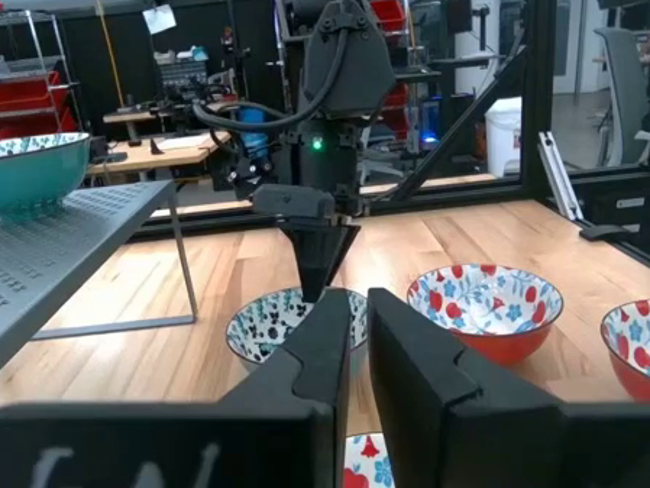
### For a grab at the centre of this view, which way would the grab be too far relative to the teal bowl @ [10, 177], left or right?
right

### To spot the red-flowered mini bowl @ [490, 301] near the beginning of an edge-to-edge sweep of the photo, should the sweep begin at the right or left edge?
right

